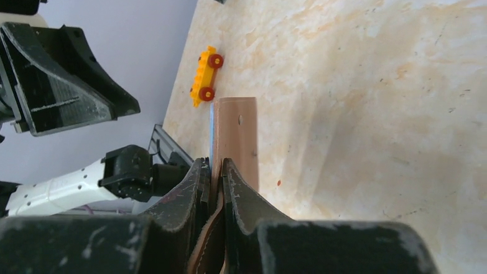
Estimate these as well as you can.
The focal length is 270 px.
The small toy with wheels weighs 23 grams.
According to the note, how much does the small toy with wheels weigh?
The small toy with wheels weighs 23 grams.

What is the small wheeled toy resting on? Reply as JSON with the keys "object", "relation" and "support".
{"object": "wheeled toy", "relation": "on", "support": "pale speckled surface"}

How far in the gripper's pointing direction does the yellow toy cart at <206, 75> lie beyond the fingertips?
Roughly 32.2 centimeters.

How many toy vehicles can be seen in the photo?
There is one toy vehicle.

Q: lateral offset of the yellow toy cart at <206, 75> from the end effector's fingertips.
Should be 2.8 centimeters left.

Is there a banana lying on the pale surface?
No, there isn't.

